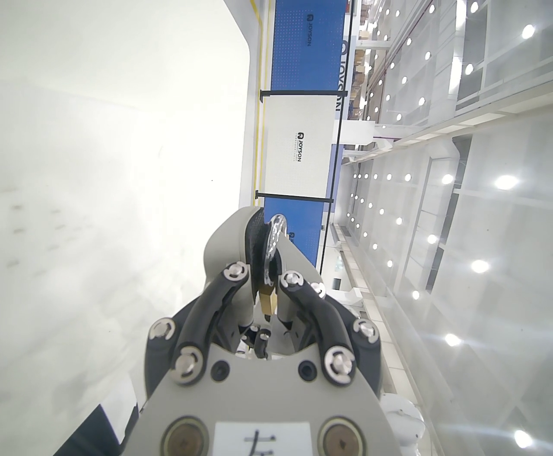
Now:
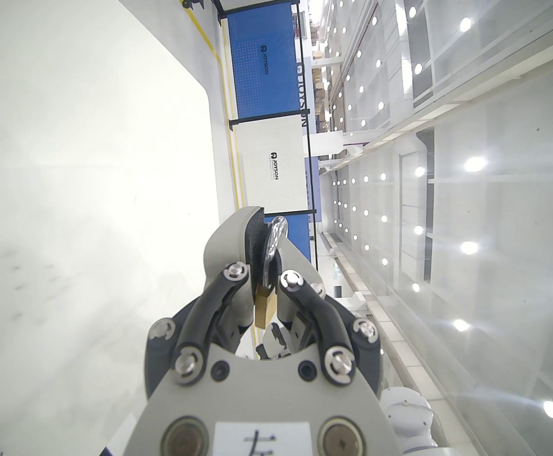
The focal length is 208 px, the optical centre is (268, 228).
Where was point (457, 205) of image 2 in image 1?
[478, 221]
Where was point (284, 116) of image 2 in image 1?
[319, 95]
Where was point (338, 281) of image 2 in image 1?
[339, 274]
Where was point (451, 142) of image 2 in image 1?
[487, 154]
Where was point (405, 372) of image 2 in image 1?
[387, 372]
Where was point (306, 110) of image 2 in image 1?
[344, 93]
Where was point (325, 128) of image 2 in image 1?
[358, 115]
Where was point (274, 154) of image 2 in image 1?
[300, 134]
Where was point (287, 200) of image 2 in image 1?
[305, 185]
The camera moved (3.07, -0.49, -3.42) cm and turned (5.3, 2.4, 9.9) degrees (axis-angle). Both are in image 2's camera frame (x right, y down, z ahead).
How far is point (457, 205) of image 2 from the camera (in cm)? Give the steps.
Match in image 1: (478, 221)
Lens distortion: too large to triangulate
Depth by eye ≈ 380.9 cm
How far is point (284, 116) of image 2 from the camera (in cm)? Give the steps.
Match in image 1: (319, 95)
Lens distortion: small
Corrected for the turn = (319, 95) rotated by (-5.3, -2.4, -9.9) degrees = (287, 116)
Disparity in x = 287 - 284 = 3 px, too small to triangulate
Depth by eye ≈ 270.4 cm
